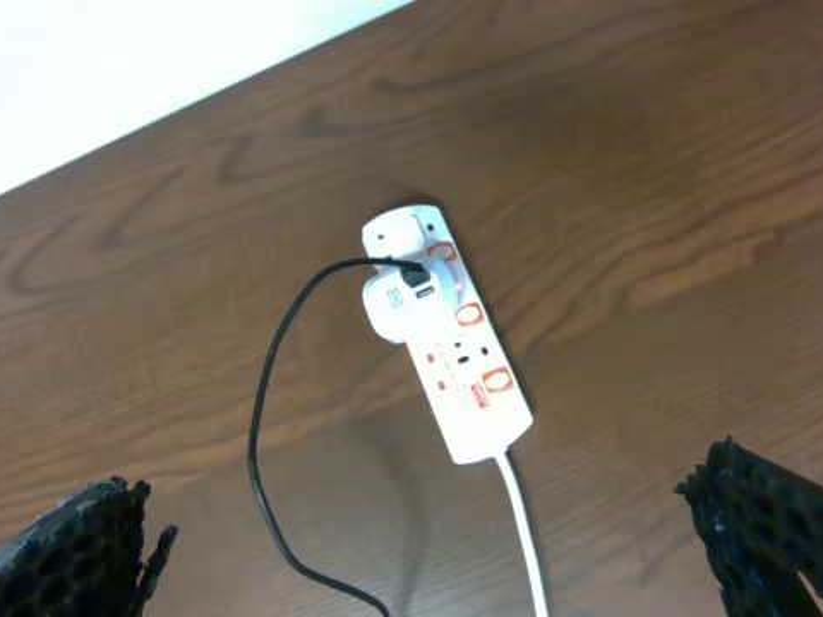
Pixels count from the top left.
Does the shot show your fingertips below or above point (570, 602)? above
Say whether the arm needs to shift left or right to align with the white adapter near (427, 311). right
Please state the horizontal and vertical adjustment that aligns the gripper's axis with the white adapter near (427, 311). right 1.9 cm; down 9.9 cm
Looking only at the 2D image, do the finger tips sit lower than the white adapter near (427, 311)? yes
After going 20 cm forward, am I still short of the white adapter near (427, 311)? yes
